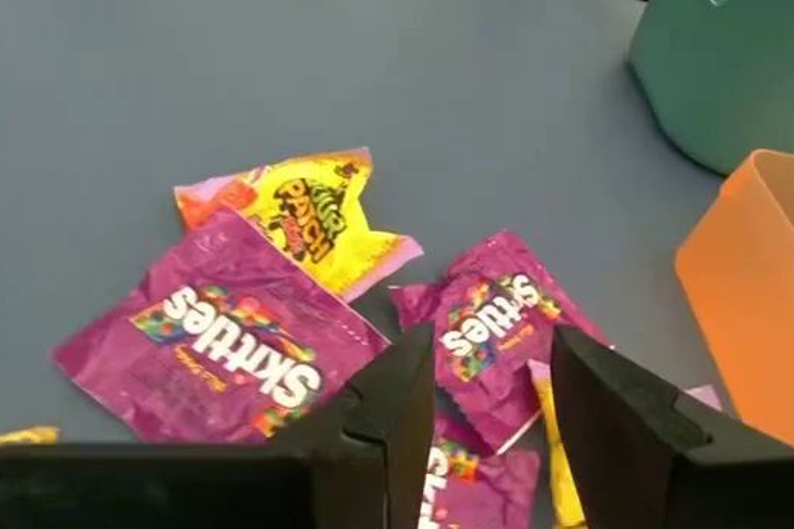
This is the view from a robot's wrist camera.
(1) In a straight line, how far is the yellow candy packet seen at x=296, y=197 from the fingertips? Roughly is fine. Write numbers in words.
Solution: Twelve centimetres.
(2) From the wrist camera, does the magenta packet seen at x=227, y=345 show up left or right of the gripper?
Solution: Left.
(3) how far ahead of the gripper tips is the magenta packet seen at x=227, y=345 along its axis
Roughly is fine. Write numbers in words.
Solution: Four centimetres.
